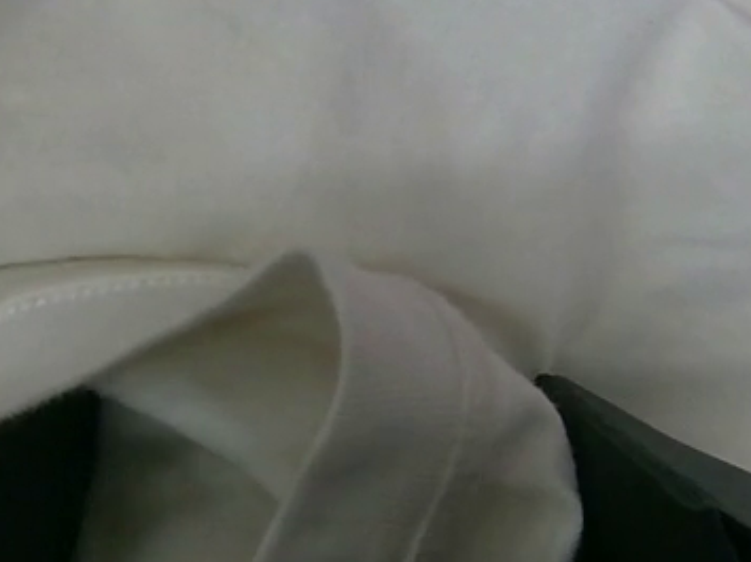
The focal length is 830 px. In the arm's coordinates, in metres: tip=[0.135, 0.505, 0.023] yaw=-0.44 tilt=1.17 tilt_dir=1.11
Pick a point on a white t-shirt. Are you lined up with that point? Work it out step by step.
White t-shirt: pixel (334, 90)
Going straight down, the gripper lands at: (310, 397)
Gap right in the image ≈ 0.004 m
Gap up in the image ≈ 0.050 m
Image right, in the arm's axes = (cos(yaw), sin(yaw)) = (cos(-0.44), sin(-0.44)) = (0.905, -0.426)
Image up, in the arm's axes = (-sin(yaw), cos(yaw)) = (0.426, 0.905)
Move = gap right · image right + gap up · image up = 0.004 · (0.905, -0.426) + 0.050 · (0.426, 0.905) = (0.025, 0.044) m
Target = tip + move = (0.135, 0.505) + (0.025, 0.044) = (0.160, 0.549) m
Length of the move = √(0.025² + 0.044²) = 0.051 m
Lined up (within 0.02 m)? 0.051 ≥ 0.02, so no
